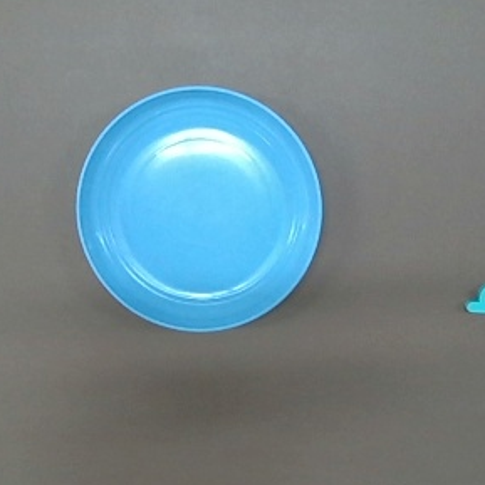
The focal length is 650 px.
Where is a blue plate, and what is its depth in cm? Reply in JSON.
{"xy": [197, 195], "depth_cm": 53.8}
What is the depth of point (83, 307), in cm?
56.4
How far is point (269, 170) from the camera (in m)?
0.531
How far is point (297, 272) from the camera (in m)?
0.528
